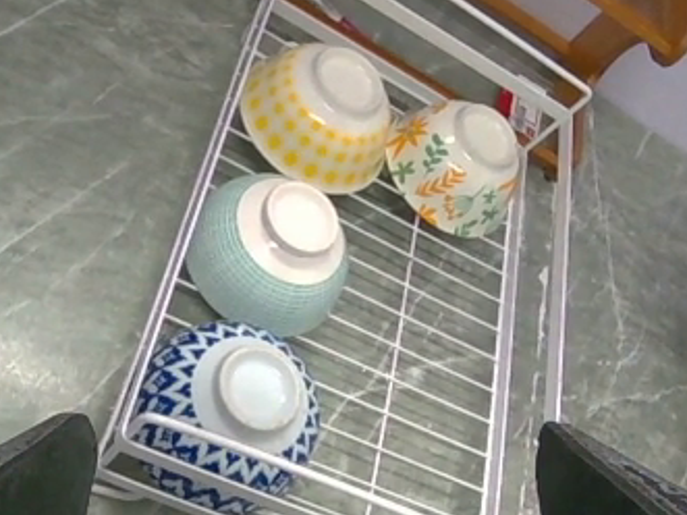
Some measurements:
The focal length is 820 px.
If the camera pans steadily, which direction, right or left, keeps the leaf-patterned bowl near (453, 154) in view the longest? right
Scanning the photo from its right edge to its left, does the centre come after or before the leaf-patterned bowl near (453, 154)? after
